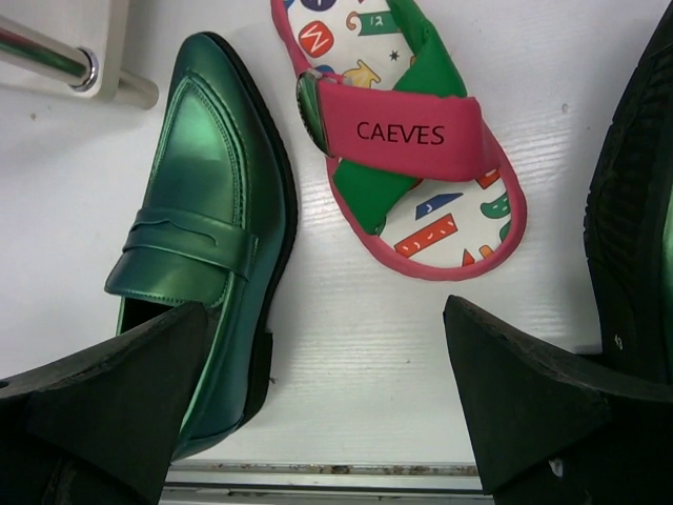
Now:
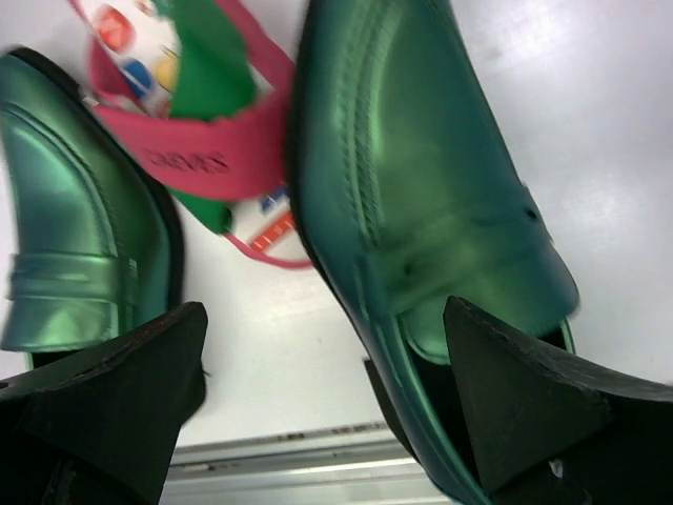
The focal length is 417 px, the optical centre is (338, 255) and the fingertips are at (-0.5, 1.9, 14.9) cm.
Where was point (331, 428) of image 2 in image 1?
[383, 466]
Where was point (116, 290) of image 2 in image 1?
[237, 260]
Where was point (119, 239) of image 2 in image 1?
[249, 215]
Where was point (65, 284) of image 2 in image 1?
[192, 242]
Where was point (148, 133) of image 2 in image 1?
[375, 103]
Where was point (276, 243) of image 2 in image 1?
[420, 249]
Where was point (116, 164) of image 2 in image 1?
[261, 149]
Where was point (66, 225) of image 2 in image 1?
[206, 190]
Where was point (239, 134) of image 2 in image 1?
[466, 114]
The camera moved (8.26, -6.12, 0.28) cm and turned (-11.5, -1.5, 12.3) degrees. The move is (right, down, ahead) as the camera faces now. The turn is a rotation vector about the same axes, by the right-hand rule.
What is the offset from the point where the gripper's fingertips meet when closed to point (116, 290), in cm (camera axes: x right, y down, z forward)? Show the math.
Match in image 1: (237, 260)
Lens distortion: small
Corrected for the turn = (237, 260) rotated by (11.5, 1.5, -12.3) degrees = (242, 197)
Disparity in x = 242 − 116 = 126 px
Pixels from centre = 242 − 338 = -96 px
Depth = (focal length × move right − pixels from centre × move ahead) ÷ disparity = (417 × 8.26 − (-96) × 0.28) ÷ 126 = (3444.42 − (-26.88)) ÷ 126 = 3471.3 ÷ 126 = 27.6 cm
Right of the camera ≈ -14.9 cm
Down from the camera ≈ 2.3 cm
Offset = (right, down, depth) − fingertips = (-14.9, 2.3, 27.6) − (-0.5, 1.9, 14.9) = (-14.4, 0.4, 12.7) cm
Between the fingers? no
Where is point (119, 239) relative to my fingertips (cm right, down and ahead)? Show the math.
Match in image 1: (249, 215)
Lens distortion: small
Corrected for the turn = (249, 215) rotated by (11.5, 1.5, -12.3) degrees = (242, 149)
Disparity in x = 242 − 119 = 123 px
Pixels from centre = 242 − 338 = -96 px
Depth = (focal length × move right − pixels from centre × move ahead) ÷ disparity = (417 × 8.26 − (-96) × 0.28) ÷ 123 = (3444.42 − (-26.88)) ÷ 123 = 3471.3 ÷ 123 = 28.2 cm
Right of the camera ≈ -15.0 cm
Down from the camera ≈ -1.1 cm
Offset = (right, down, depth) − fingertips = (-15.0, -1.1, 28.2) − (-0.5, 1.9, 14.9) = (-14.5, -3.0, 13.3) cm
Between the fingers? no
